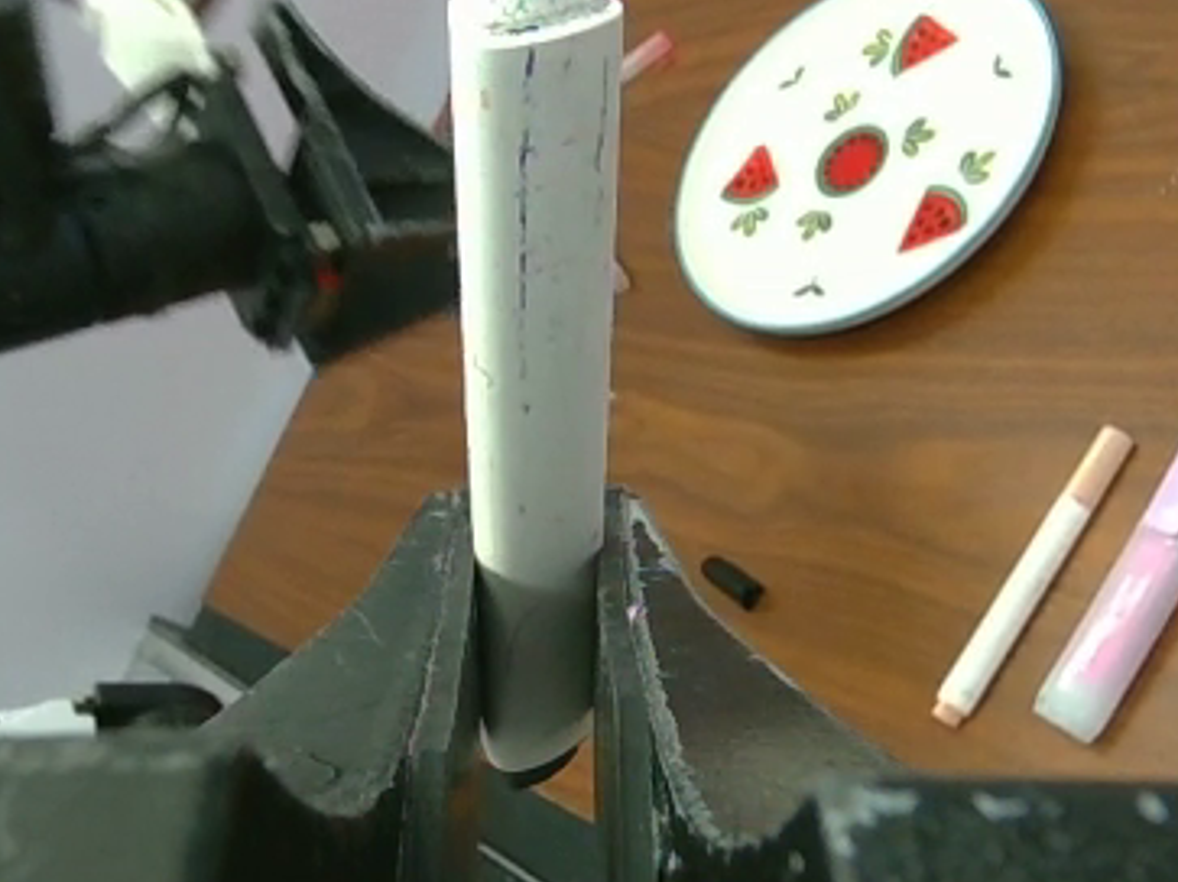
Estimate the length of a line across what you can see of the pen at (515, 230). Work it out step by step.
True size ≈ 1.2 cm
Opposite edges: (459, 230), (614, 230)
Apparent size = 614 - 459 = 155 px
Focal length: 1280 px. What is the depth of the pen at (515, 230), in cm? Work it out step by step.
Distance from the camera = focal length · true size / apparent size = 1280 · 1.2 / 155 = 9.9 cm
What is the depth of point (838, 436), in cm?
55.5
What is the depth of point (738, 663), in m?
0.094
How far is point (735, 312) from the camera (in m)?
0.608
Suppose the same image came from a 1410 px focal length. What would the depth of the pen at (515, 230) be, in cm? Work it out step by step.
Distance from the camera = focal length · true size / apparent size = 1410 · 1.2 / 155 = 10.9 cm
